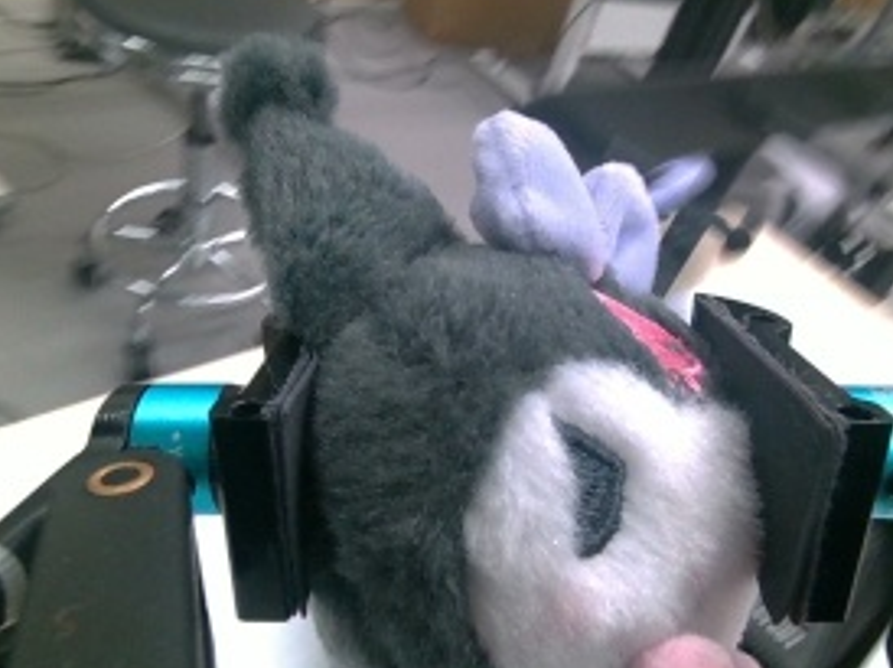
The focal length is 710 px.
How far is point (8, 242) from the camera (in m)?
1.192
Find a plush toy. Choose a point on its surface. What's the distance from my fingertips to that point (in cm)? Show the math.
Where the fingertips would meet: pixel (520, 385), depth ≈ 11.2 cm
Plush toy: pixel (536, 545), depth ≈ 7.8 cm
Forward = object depth - fingertip depth = 7.8 - 11.2 = -3.4 cm
Right of the fingertips ≈ -0.1 cm
Down from the fingertips ≈ 1.6 cm
Distance = √(forward² + right² + down²) = √((-3.4)² + (-0.1)² + 1.6²) = 3.8 cm
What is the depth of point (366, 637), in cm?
8.5
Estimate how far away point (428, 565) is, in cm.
8.0
